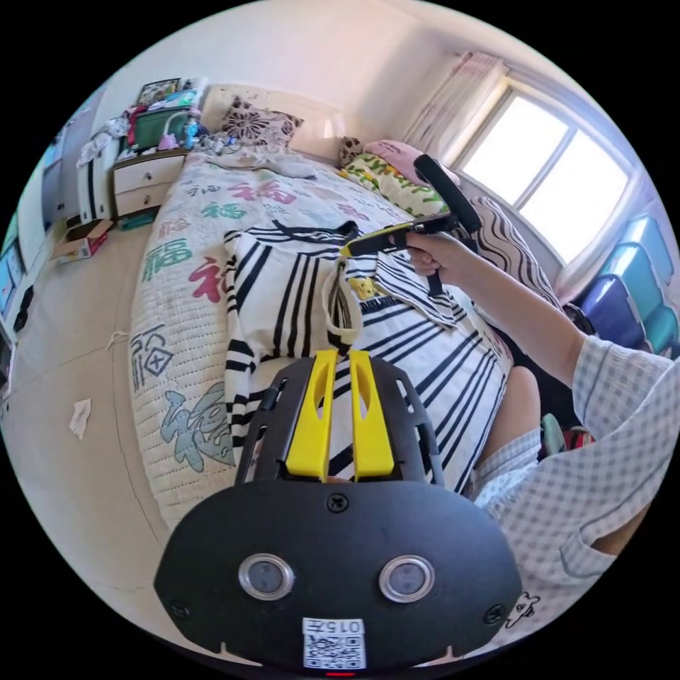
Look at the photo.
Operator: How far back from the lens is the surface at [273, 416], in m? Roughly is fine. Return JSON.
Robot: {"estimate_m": 0.08}
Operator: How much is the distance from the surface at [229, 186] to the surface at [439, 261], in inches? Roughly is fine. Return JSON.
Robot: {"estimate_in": 28}
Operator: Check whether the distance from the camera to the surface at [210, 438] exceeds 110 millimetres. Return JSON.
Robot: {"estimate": true}
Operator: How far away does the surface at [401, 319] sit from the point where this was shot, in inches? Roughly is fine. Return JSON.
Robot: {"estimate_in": 15}
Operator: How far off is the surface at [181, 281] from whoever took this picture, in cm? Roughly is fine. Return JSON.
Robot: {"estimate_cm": 23}
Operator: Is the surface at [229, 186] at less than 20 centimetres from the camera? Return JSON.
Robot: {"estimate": false}
